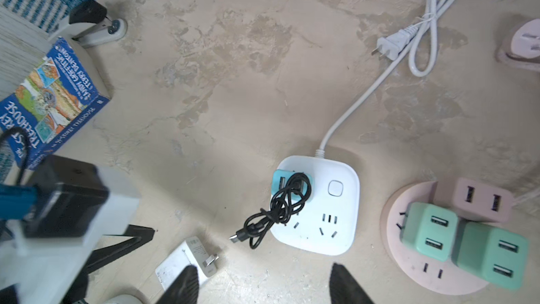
Operator: Which side of the frame, left or right, holds the white plug located at (534, 40)?
Robot: right
Operator: In image pixel coordinates, with x growing rightward, does the teal adapter located at (431, 221) have a larger x value than the white plug located at (534, 40)?
Robot: no
